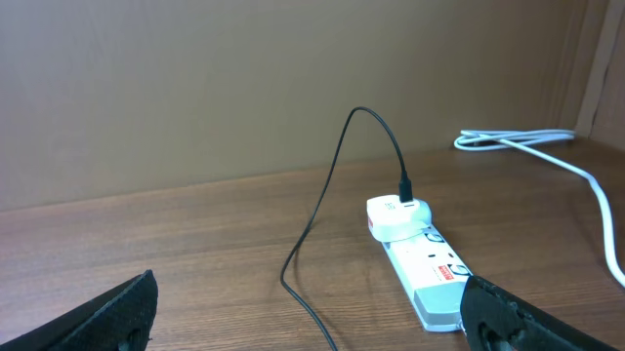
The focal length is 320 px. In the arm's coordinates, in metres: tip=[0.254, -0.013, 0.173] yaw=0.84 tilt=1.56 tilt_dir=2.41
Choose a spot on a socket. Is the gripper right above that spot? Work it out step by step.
Socket: at (428, 270)
Where the gripper would land: below the picture
Gap right in the picture ≈ 0.096 m
Gap up in the picture ≈ 0.168 m
Picture right, in the arm's axes = (cos(yaw), sin(yaw)) = (cos(0.84), sin(0.84)) = (0.667, 0.745)
Picture up, in the arm's axes = (-sin(yaw), cos(yaw)) = (-0.745, 0.667)
Move = gap right · picture right + gap up · picture up = 0.096 · (0.667, 0.745) + 0.168 · (-0.745, 0.667) = (-0.061, 0.184) m
Goal = tip + move = (0.254, -0.013) + (-0.061, 0.184) = (0.193, 0.171) m
Distance to move = √((-0.061)² + 0.184²) = 0.194 m
Lined up (within 0.02 m)? 0.194 ≥ 0.02, so no
